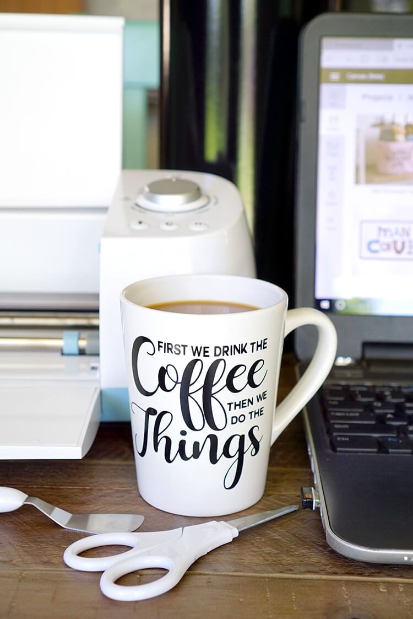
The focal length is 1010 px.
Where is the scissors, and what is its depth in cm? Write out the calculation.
Pixel: (157, 553)
Edge pixels: (70, 566), (297, 509)
Size in pixels = √((297 - 70)² + (566 - 509)²) = 234 px
Actual size ≈ 11.0 cm
Distance = focal length · actual size / size in pixels = 1010 · 11.0 / 234 = 47.5 cm
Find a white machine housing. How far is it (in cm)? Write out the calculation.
Pixel: (164, 247)
Edge pixels: (102, 418), (206, 173)
Size in pixels = √((206 - 102)² + (418 - 173)²) = 266 px
Actual size ≈ 15.8 cm
Distance = focal length · actual size / size in pixels = 1010 · 15.8 / 266 = 60.0 cm
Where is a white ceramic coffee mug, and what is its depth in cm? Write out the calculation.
Pixel: (211, 388)
Edge pixels: (191, 514), (230, 276)
Size in pixels = √((230 - 191)² + (514 - 276)²) = 241 px
Actual size ≈ 12.2 cm
Distance = focal length · actual size / size in pixels = 1010 · 12.2 / 241 = 51.1 cm
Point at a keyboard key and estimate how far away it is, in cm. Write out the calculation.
Pixel: (362, 429)
Edge pixels: (329, 429), (397, 431)
Size in pixels = √((397 - 329)² + (431 - 429)²) = 68 px
Actual size ≈ 3.8 cm
Distance = focal length · actual size / size in pixels = 1010 · 3.8 / 68 = 56.4 cm
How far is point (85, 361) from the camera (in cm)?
62.8
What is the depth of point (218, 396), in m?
0.50
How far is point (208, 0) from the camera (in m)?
0.74
